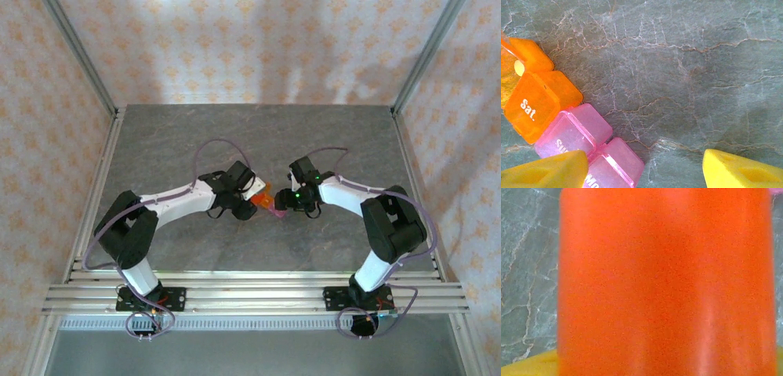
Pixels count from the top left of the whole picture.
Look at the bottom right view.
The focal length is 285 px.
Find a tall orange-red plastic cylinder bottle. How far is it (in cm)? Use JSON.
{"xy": [667, 266], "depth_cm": 5.3}
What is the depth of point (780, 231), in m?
0.138
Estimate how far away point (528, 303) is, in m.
0.141
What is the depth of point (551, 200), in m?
0.139
